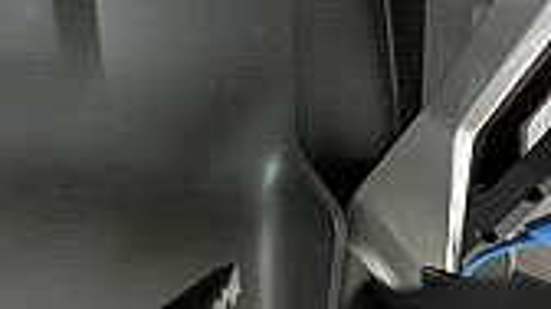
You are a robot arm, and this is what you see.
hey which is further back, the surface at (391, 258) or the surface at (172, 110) the surface at (391, 258)
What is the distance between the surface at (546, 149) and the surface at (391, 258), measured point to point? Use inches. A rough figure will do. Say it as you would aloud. four inches
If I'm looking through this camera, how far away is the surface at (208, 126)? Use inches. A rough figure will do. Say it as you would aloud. seven inches
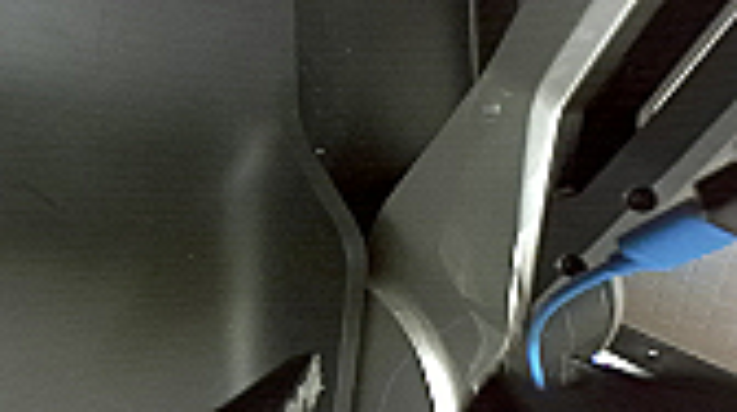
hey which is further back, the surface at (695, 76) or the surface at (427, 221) the surface at (427, 221)
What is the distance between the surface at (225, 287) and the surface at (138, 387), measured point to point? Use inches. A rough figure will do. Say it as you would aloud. two inches
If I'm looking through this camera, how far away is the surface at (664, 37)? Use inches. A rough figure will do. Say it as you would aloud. seven inches
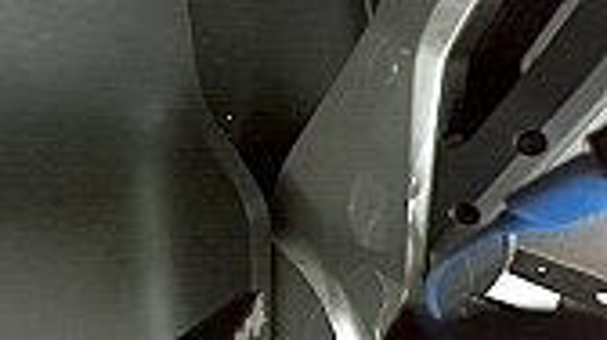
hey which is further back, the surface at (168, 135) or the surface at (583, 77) the surface at (168, 135)
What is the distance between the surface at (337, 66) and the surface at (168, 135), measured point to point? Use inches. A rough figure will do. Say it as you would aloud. six inches
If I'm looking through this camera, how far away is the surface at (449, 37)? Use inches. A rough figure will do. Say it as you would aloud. four inches
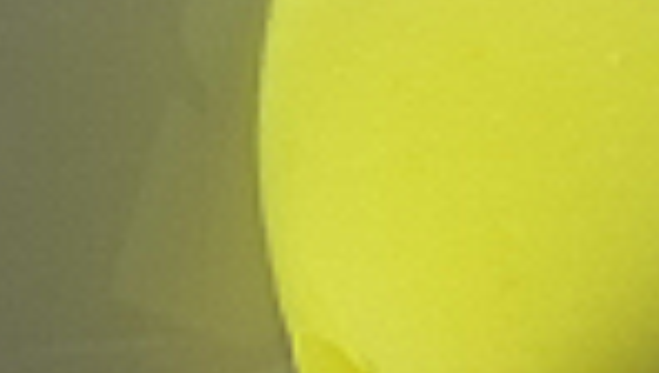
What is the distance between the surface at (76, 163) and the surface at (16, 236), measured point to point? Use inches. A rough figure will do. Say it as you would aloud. one inch
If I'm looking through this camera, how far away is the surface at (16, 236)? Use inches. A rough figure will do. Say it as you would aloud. six inches
